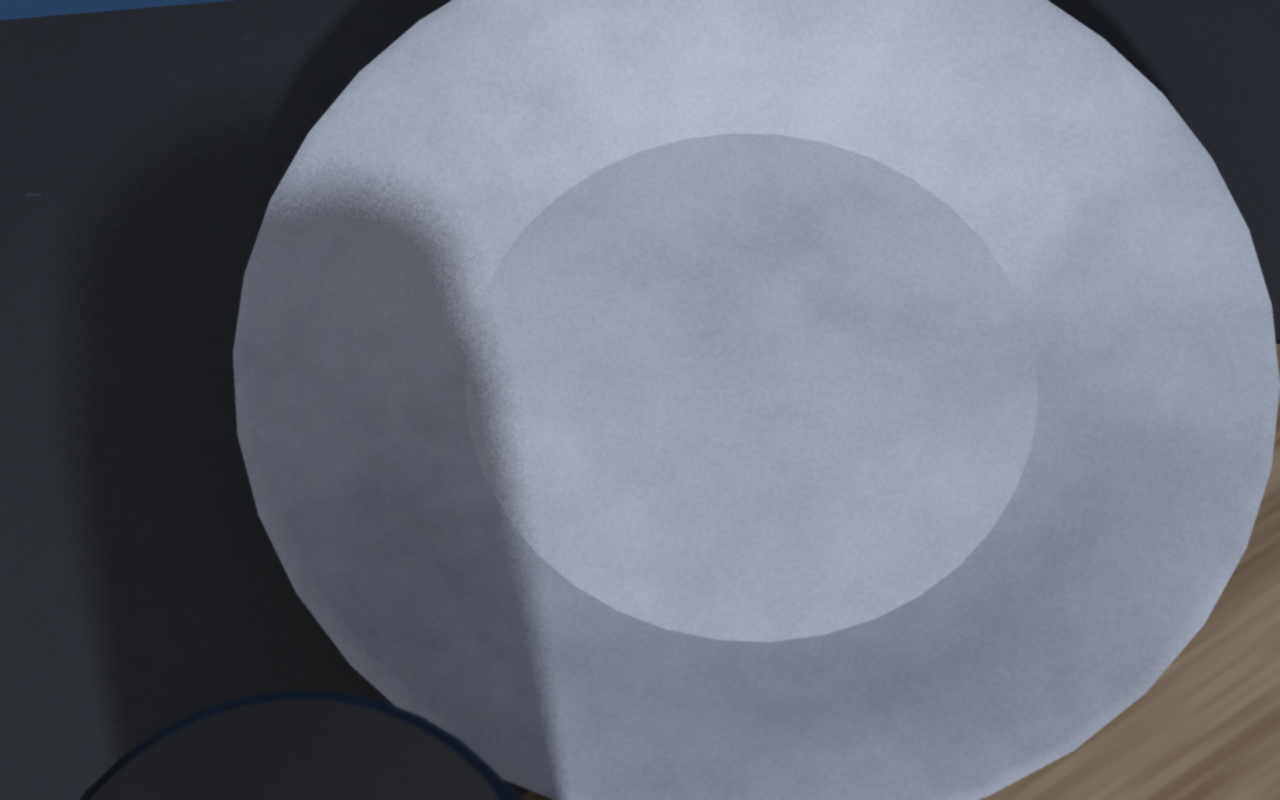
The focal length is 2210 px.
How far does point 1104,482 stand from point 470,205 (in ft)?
0.47

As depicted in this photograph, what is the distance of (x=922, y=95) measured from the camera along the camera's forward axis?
476mm

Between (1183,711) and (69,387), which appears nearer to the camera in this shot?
(1183,711)

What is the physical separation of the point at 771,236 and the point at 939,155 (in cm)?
4.1

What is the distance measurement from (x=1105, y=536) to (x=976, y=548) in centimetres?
2.5

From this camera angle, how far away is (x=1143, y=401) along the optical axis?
1.443ft

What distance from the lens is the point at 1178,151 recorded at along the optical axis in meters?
0.46

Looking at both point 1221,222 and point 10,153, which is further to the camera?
point 10,153

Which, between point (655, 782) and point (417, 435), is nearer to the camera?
point (655, 782)

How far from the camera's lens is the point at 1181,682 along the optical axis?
42.6cm

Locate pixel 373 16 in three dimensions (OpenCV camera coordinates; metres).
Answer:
(-0.061, -0.087, 0.502)

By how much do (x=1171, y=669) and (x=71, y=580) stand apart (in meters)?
0.22

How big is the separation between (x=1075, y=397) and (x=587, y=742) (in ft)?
0.41

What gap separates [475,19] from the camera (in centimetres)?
47.4

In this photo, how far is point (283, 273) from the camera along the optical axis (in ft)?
1.46

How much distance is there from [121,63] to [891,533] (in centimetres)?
20.5

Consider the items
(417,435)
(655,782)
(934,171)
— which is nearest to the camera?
(655,782)

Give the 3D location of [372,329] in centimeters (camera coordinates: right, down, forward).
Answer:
(-5.5, -1.4, 45.0)

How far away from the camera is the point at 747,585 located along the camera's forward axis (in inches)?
17.00

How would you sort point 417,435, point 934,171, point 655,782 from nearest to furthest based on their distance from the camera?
point 655,782 → point 417,435 → point 934,171

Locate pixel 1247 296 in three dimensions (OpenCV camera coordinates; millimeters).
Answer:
(121, -21, 439)

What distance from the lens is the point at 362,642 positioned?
40.9 centimetres

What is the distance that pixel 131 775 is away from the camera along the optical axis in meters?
0.29
